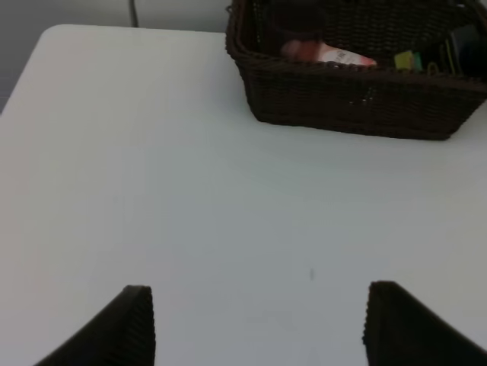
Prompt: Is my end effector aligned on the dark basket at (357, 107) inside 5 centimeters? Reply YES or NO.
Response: NO.

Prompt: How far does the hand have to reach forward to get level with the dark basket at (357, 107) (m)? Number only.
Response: 0.391

